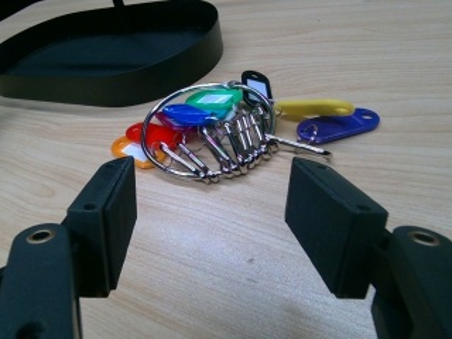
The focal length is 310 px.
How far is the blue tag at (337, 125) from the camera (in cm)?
18.0
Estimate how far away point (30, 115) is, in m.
0.291
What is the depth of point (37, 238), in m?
0.068
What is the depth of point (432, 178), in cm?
14.5
